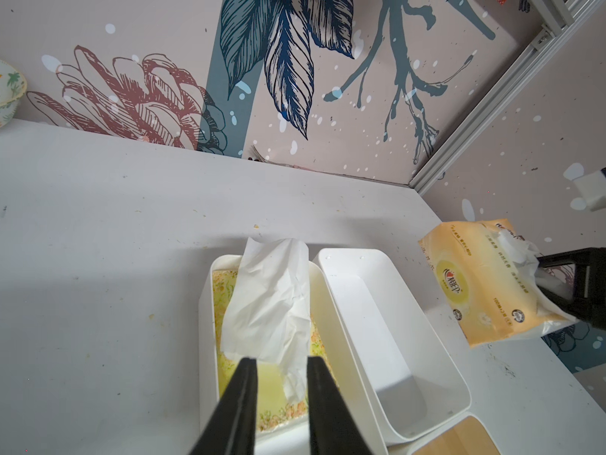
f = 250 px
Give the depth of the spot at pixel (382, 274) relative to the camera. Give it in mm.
386 mm
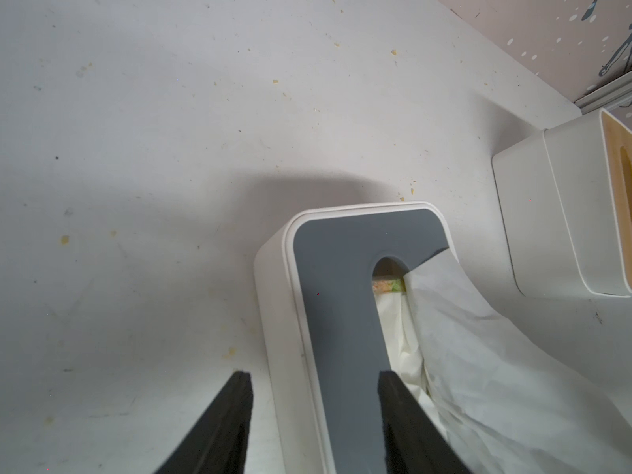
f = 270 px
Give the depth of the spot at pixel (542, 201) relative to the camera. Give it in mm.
293 mm
